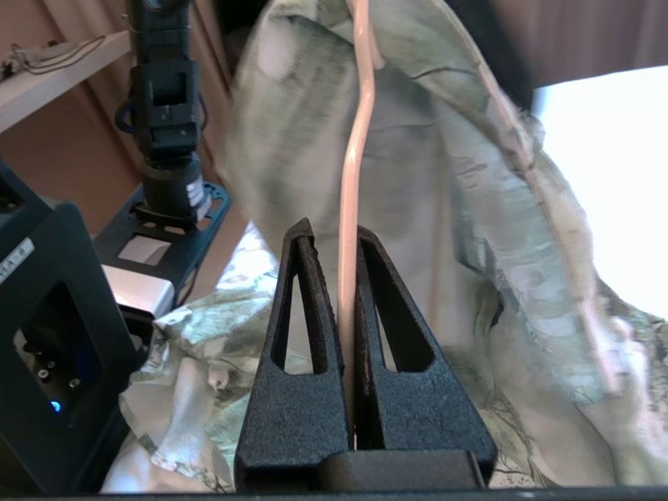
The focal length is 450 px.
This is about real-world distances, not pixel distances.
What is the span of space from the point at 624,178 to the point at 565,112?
0.18 metres

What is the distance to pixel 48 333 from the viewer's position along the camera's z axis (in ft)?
1.27

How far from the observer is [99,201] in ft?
5.73

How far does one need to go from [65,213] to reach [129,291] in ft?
0.79

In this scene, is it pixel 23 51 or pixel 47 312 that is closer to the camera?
pixel 47 312

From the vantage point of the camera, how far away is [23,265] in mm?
279

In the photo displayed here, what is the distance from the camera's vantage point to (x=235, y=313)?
449 millimetres

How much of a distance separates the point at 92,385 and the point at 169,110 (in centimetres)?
33.6

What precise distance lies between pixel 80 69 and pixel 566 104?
124.4 centimetres

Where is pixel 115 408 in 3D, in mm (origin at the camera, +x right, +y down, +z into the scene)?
(-224, 163, 439)

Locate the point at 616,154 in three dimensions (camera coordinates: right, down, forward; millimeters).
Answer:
(364, -125, 605)

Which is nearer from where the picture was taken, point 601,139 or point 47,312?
point 47,312

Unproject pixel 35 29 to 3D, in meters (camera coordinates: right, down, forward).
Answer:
(-0.990, -0.736, 1.393)

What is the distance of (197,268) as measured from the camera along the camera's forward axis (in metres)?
0.61

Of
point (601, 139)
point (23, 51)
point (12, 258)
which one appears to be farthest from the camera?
point (23, 51)

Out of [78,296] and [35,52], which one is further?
[35,52]

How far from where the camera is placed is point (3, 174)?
0.27 meters

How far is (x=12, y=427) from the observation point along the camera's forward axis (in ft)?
0.99

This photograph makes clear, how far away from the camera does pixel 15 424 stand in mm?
304

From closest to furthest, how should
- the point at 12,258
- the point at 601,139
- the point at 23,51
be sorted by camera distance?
1. the point at 12,258
2. the point at 601,139
3. the point at 23,51

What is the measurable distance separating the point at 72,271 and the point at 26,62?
4.348 feet

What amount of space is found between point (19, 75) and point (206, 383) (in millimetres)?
1284

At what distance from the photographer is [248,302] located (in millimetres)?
473
